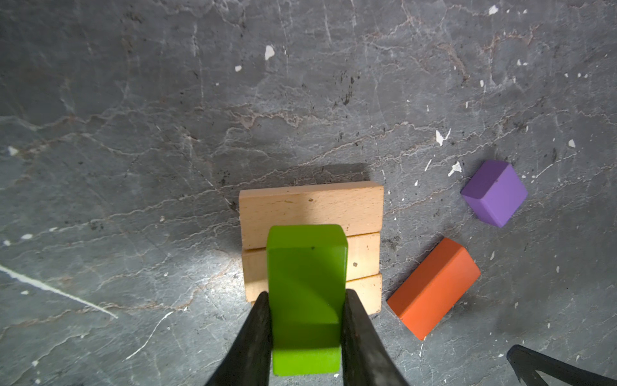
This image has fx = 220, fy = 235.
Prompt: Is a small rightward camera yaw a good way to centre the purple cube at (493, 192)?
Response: Yes

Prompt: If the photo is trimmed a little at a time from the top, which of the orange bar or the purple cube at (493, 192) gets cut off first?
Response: The purple cube

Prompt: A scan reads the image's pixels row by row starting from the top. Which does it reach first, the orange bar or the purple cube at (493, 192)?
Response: The purple cube

